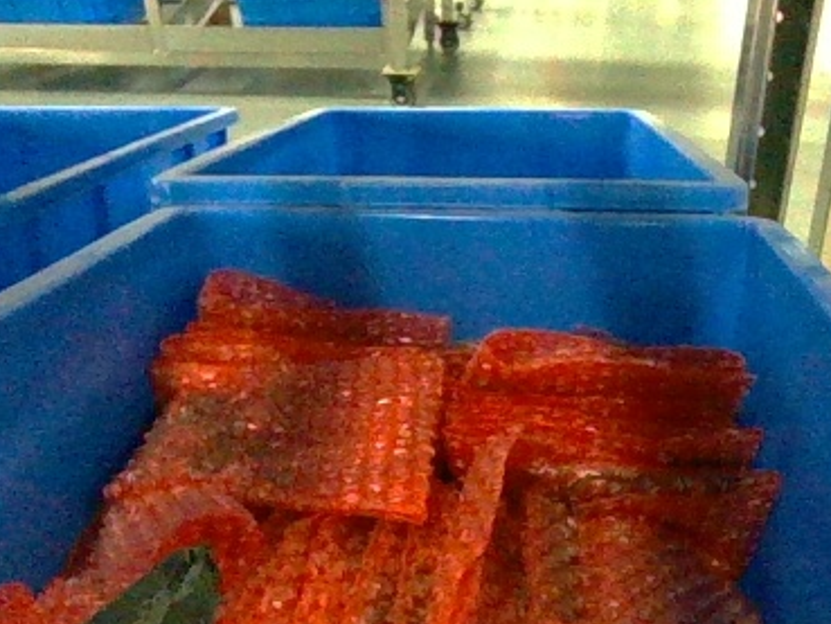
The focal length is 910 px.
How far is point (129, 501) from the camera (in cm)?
37.6
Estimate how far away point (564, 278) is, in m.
0.521
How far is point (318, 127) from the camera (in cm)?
88.9
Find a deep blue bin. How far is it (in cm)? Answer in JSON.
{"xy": [546, 158], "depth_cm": 94.1}
